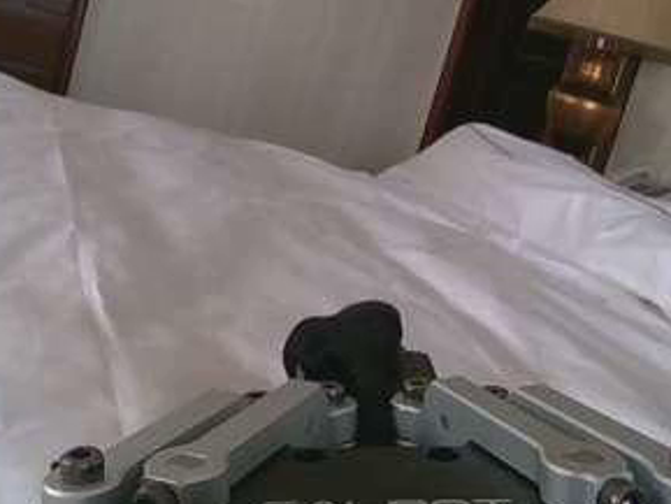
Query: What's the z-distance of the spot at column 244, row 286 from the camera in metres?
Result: 0.77 meters
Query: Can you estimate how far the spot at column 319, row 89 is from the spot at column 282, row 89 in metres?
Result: 0.16 meters
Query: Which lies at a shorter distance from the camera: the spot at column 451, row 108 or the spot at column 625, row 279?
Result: the spot at column 625, row 279
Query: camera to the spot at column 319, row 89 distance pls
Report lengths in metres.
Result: 3.73 meters
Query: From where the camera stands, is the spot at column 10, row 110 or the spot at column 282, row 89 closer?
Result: the spot at column 10, row 110
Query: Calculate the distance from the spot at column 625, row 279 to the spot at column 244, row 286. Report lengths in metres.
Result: 0.65 meters
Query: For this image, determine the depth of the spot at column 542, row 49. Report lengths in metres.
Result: 3.73 meters
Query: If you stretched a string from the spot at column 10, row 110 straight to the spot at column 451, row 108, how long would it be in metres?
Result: 2.82 meters
